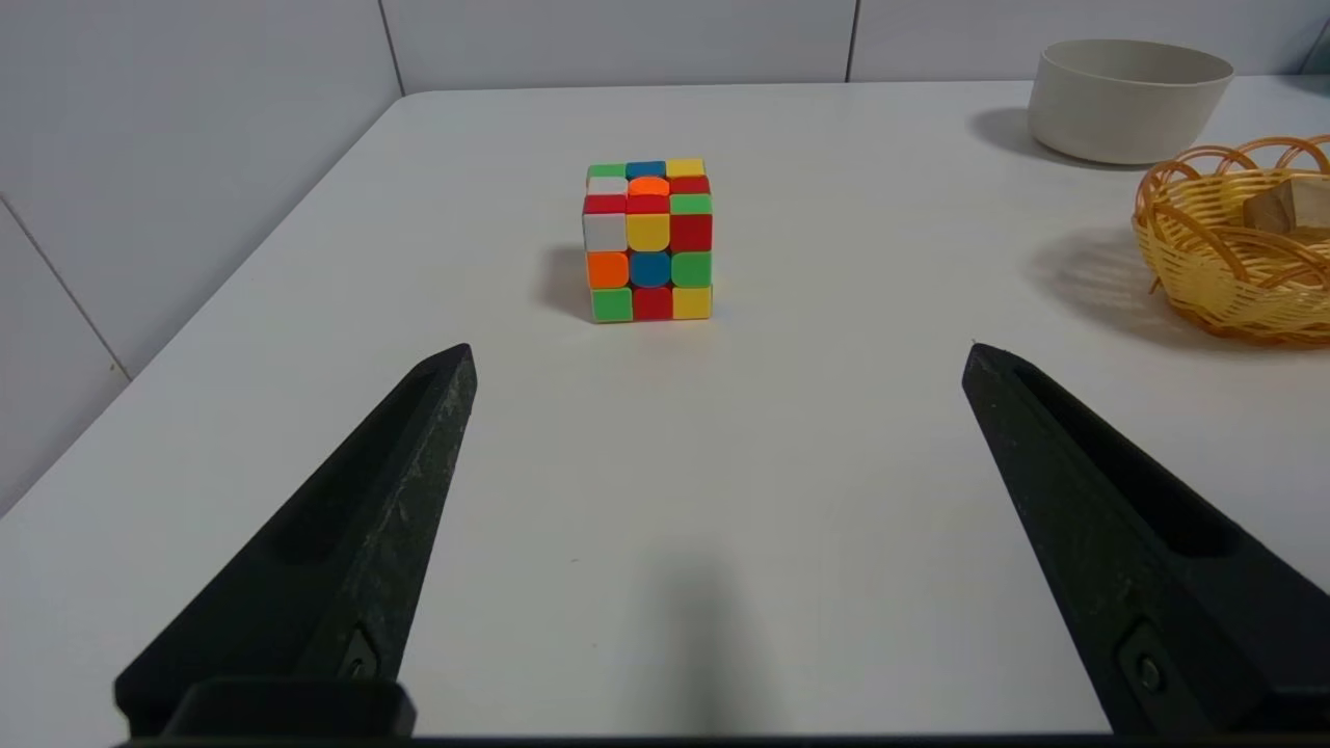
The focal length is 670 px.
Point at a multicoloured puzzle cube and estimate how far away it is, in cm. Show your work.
Location: (648, 195)
Opposite edges: (645, 161), (651, 319)
Size in the image = √((651 − 645)² + (319 − 161)²) = 158 px
True size ≈ 7.3 cm
Distance from the camera = focal length × true size / size in the image = 670 × 7.3 / 158 = 31.0 cm
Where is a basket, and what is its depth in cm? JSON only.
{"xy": [1244, 276], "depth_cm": 26.4}
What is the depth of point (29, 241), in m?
0.251
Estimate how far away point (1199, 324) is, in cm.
30.2
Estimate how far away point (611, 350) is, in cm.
30.0
